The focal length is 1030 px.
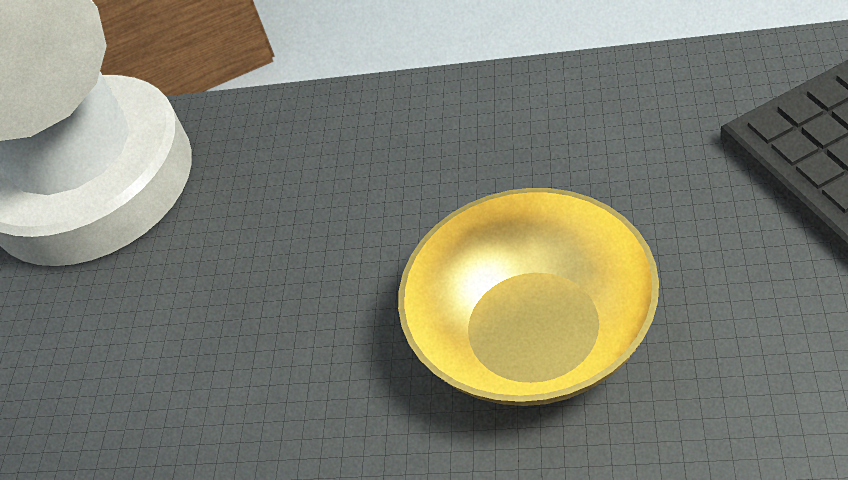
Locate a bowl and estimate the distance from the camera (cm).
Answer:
(528,296), 51.3 cm

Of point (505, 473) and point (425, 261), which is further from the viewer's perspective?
point (425, 261)

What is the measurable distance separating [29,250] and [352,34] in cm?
116.1

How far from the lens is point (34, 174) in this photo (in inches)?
22.24

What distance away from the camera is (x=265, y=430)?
0.50 m

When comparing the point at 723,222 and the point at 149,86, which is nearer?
the point at 723,222

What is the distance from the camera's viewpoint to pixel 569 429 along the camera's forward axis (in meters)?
0.47

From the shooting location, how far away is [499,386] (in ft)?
1.57

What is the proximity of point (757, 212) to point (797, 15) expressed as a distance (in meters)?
1.11

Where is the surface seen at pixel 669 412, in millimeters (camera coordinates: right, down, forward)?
(111, 78, 465)

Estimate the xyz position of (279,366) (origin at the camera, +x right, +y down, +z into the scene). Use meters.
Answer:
(-0.073, 0.064, 0.520)

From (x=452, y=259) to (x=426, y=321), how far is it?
38 mm

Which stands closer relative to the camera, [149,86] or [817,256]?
[817,256]

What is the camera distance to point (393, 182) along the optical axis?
58.4 cm

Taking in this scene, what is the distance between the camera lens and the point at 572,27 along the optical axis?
1.60 metres

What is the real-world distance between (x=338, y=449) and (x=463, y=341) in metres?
0.08

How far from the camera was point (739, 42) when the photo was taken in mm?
602

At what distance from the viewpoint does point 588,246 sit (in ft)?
1.67
